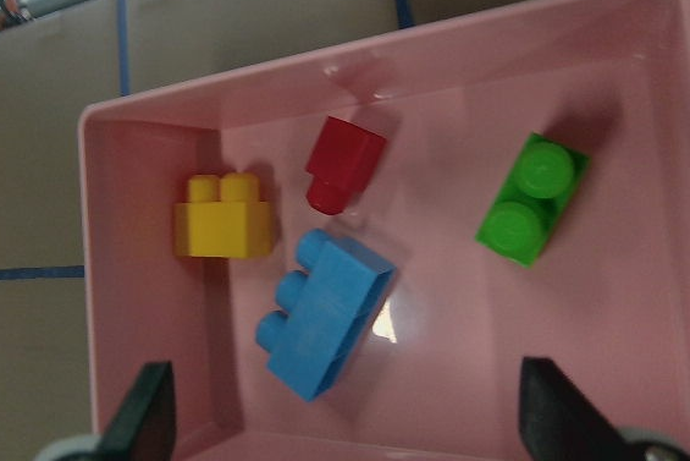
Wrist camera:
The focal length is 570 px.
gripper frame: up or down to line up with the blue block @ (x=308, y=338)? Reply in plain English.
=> In the gripper frame, the vertical direction toward the blue block @ (x=308, y=338) is down.
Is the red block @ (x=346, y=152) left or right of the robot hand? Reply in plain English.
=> The lateral correction needed for the red block @ (x=346, y=152) is to the right.
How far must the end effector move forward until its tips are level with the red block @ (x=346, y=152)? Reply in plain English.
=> Measured along the approach axis, the fingertips are short of the red block @ (x=346, y=152) by 19.7 centimetres.
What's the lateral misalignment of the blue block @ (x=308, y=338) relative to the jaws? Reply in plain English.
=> The sideways correction needed to align the end effector with the blue block @ (x=308, y=338) is 1.0 centimetres left.
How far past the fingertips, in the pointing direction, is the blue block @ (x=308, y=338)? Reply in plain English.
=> The fingertips would draw even with the blue block @ (x=308, y=338) after a forward move of 18.3 centimetres.
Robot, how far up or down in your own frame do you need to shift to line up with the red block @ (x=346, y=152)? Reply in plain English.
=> In the gripper's frame, the red block @ (x=346, y=152) sits relative to its pointing line, up or down, at 4.8 centimetres up.
